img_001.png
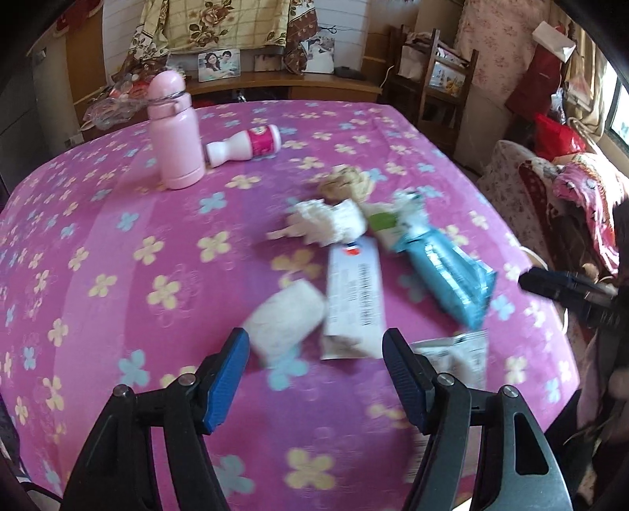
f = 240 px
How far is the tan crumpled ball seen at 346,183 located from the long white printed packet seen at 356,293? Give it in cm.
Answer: around 13.8 centimeters
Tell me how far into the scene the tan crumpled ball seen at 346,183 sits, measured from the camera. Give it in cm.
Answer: around 26.5 centimeters
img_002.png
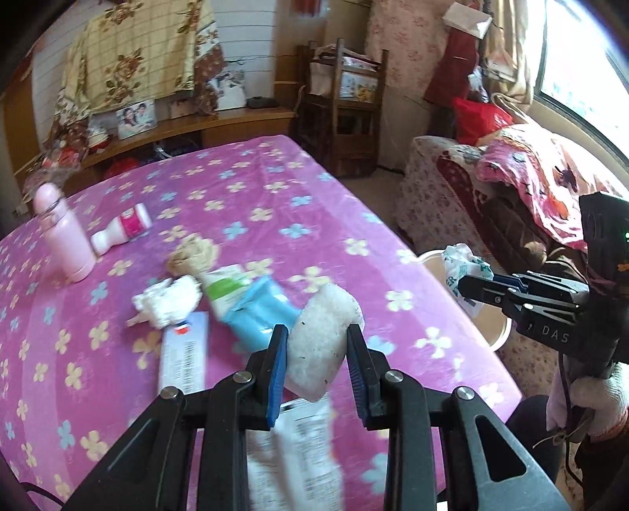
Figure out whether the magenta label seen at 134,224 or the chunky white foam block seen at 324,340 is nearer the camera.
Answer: the chunky white foam block
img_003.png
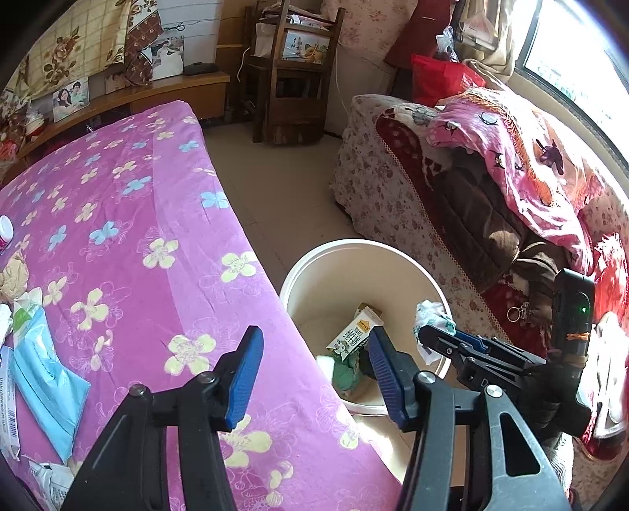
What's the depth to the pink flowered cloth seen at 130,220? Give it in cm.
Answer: around 21.4 centimeters
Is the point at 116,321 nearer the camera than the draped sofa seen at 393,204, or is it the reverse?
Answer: the point at 116,321
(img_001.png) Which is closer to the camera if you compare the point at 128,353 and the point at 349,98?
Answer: the point at 128,353
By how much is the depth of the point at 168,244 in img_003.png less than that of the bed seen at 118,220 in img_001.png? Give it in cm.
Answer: 3.9 centimeters
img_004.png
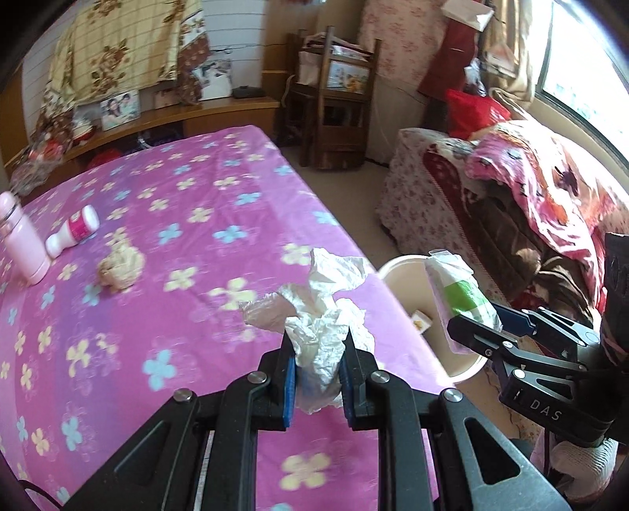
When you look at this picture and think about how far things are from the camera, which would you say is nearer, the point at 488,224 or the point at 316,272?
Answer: the point at 316,272
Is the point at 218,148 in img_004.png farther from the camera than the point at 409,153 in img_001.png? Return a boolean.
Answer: true
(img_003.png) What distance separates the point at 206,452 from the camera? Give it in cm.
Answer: around 4.6 centimeters
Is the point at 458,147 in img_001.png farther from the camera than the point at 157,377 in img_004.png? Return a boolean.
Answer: true
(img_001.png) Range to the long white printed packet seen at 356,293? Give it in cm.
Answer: around 19.8 centimeters
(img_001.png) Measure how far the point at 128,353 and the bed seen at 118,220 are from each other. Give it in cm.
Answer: around 19.7 centimeters
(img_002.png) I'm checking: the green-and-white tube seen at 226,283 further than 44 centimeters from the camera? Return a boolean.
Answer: false
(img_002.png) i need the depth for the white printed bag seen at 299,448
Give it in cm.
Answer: around 14.9 centimeters
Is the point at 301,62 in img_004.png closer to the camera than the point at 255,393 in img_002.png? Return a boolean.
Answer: false
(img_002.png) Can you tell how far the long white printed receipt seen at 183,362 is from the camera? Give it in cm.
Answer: around 19.4 centimeters
